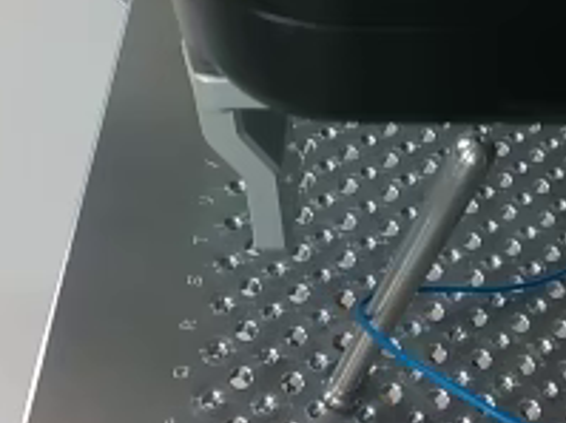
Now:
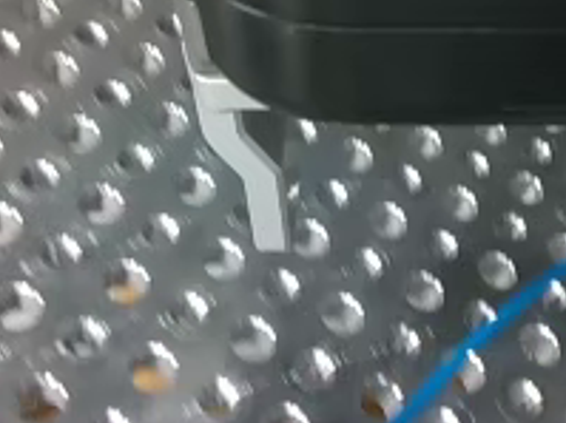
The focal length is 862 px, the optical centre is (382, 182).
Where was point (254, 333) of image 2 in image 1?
[545, 214]
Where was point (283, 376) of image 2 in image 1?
[552, 232]
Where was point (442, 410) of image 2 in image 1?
out of view
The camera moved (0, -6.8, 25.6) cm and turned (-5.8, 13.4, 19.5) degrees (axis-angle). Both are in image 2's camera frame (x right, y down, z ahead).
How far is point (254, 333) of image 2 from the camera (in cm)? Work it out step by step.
Match in image 1: (545, 214)
Lens distortion: small
With the camera's turn undone = (545, 214) rotated by (5.8, -13.4, -19.5) degrees = (332, 106)
Shift in y = 106 - 333 = -227 px
Pixels from centre = 106 - 182 = -76 px
Depth = (focal length × move down - pixels from centre × move ahead) / shift = (862 × (-6.8) - (-76) × 25.6) / (-227) = (-5861.6 - (-1945.6)) / (-227) = -3916 / (-227) = 17.3 cm
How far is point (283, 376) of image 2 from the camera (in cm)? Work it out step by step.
Match in image 1: (552, 232)
Lens distortion: small
With the camera's turn undone = (552, 232) rotated by (5.8, -13.4, -19.5) degrees = (344, 121)
Shift in y = 121 - 376 = -255 px
Pixels from centre = 121 - 182 = -61 px
Depth = (focal length × move down - pixels from centre × move ahead) / shift = (862 × (-6.8) - (-61) × 25.6) / (-255) = (-5861.6 - (-1561.6)) / (-255) = -4300 / (-255) = 16.9 cm
